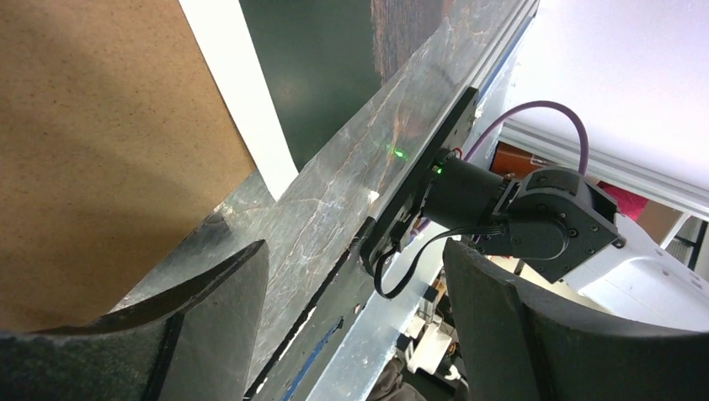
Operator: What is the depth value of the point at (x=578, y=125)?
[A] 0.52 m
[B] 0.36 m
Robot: [B] 0.36 m
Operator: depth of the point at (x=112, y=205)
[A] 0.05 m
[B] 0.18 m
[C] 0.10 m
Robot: [C] 0.10 m
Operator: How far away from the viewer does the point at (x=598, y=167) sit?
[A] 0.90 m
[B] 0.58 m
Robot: [B] 0.58 m
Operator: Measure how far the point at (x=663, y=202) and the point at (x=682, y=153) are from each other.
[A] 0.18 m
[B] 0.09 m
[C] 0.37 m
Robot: [B] 0.09 m
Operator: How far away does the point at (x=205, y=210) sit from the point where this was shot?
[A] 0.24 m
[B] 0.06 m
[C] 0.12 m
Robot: [C] 0.12 m
